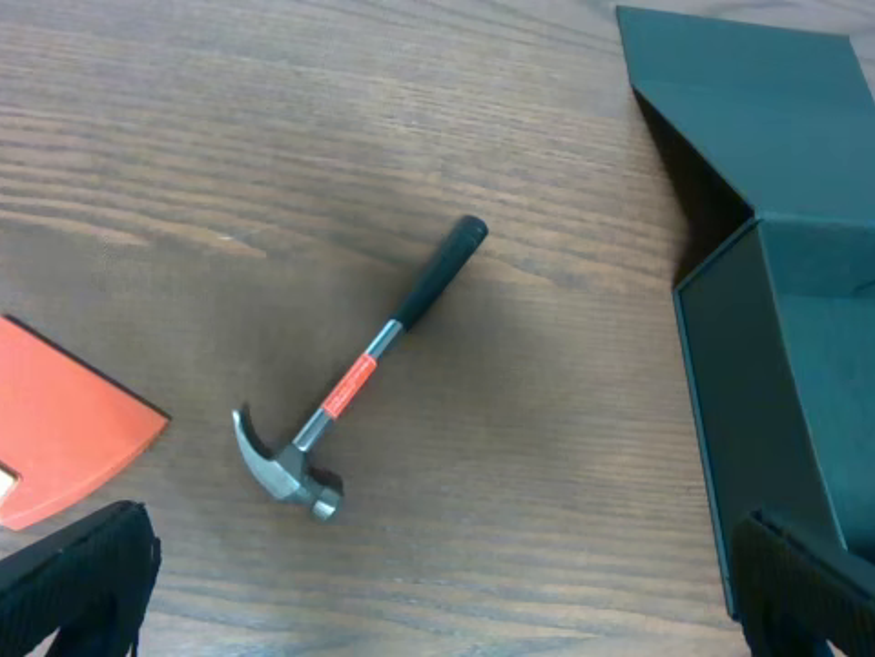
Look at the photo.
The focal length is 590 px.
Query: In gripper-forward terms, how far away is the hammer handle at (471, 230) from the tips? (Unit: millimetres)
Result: 259 millimetres
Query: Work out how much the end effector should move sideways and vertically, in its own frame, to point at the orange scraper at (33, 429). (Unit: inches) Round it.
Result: Left 7 inches; down 3 inches
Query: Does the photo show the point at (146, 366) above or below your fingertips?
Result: Above
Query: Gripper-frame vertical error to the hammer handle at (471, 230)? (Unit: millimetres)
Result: Down 27 millimetres
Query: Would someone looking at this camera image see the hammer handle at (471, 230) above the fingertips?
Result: Yes
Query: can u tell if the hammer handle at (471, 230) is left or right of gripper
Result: Right
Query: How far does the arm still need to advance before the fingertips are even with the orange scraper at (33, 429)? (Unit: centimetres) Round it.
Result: 14 centimetres
